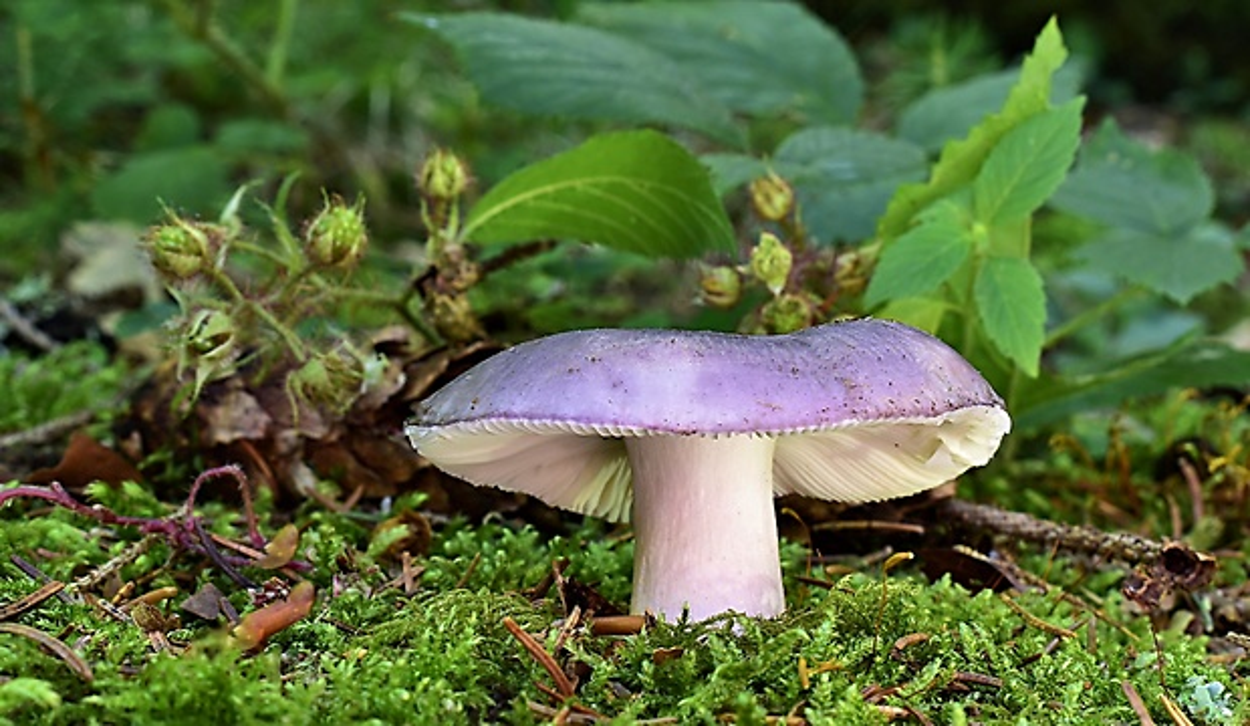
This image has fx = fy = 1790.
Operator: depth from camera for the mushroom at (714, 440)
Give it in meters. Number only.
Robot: 0.289
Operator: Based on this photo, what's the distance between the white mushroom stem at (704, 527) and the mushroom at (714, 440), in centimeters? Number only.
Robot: 1.5
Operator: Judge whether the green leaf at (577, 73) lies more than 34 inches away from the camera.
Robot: No.
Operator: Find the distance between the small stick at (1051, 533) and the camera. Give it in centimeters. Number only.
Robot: 33.0
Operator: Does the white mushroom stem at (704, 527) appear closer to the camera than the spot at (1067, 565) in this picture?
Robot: Yes.
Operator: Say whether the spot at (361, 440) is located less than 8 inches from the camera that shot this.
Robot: No.
